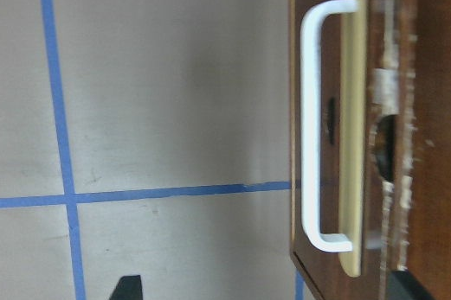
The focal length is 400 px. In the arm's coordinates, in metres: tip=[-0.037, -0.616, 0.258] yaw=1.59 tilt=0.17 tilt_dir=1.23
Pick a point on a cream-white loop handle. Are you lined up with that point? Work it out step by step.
Cream-white loop handle: at (329, 242)
Spot straight below the gripper: (204, 151)
Offset right in the image ≈ 0.069 m
Offset up in the image ≈ -0.034 m
Image right, in the arm's axes = (cos(yaw), sin(yaw)) = (cos(1.59), sin(1.59)) = (-0.019, 1.000)
Image up, in the arm's axes = (-sin(yaw), cos(yaw)) = (-1.000, -0.019)
Move = offset right × image right + offset up × image up = 0.069 × (-0.019, 1.000) + (-0.034) × (-1.000, -0.019) = (0.033, 0.070) m
New position = tip + move = (-0.037, -0.616) + (0.033, 0.070) = (-0.004, -0.546) m
Distance to move = √(0.033² + 0.070²) = 0.077 m
Lined up (within 0.02 m)? 0.077 ≥ 0.02, so no
